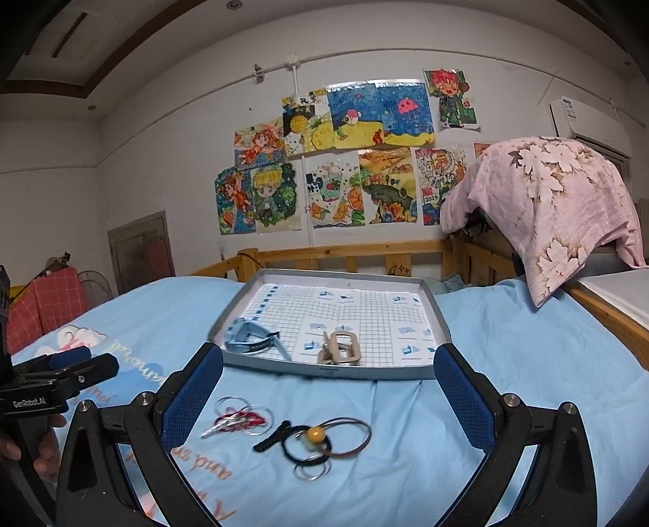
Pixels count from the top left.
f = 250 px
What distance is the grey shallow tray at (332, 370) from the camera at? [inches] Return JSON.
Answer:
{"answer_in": 11.7}
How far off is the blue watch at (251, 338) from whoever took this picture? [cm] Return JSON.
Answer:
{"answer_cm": 36.2}
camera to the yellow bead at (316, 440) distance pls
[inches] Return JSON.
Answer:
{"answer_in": 8.0}
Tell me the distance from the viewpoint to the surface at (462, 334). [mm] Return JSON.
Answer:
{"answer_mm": 343}
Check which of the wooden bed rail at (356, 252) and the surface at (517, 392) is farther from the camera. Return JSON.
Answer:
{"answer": "wooden bed rail at (356, 252)"}
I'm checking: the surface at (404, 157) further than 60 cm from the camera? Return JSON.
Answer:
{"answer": true}
